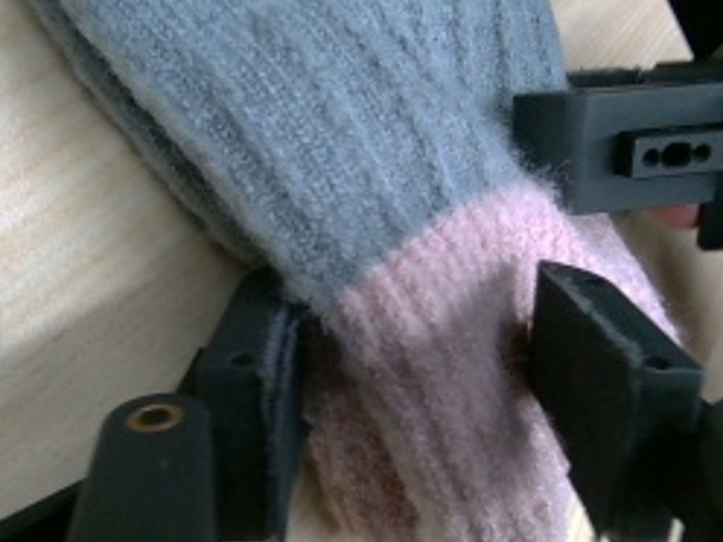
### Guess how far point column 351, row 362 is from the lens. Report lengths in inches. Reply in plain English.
The estimated depth of point column 351, row 362 from the camera is 3.5 in.

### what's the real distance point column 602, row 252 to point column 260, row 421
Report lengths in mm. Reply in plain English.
The vector from point column 602, row 252 to point column 260, row 421 has a length of 85 mm.

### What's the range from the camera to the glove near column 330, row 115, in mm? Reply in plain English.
From where the picture was taken, the glove near column 330, row 115 is about 103 mm away.

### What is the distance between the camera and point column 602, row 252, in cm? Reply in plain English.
Point column 602, row 252 is at a depth of 12.6 cm.

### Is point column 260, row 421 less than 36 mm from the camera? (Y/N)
N

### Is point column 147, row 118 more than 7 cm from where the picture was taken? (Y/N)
Y

